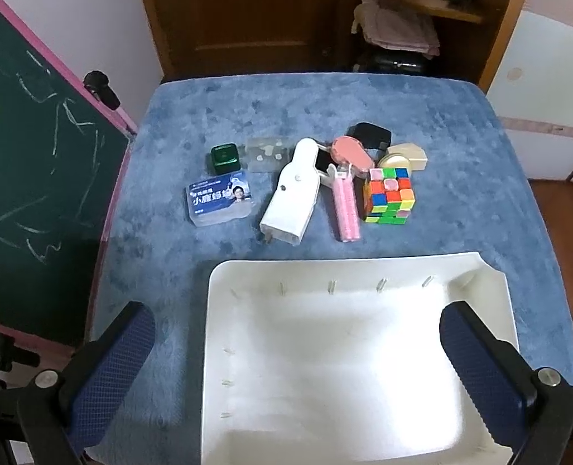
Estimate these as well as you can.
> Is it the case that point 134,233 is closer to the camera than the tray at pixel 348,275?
no
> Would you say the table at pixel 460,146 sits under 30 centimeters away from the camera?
no
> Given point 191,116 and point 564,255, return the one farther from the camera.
point 564,255
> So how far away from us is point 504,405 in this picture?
6.6 centimeters
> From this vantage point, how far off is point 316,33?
133.6 centimeters
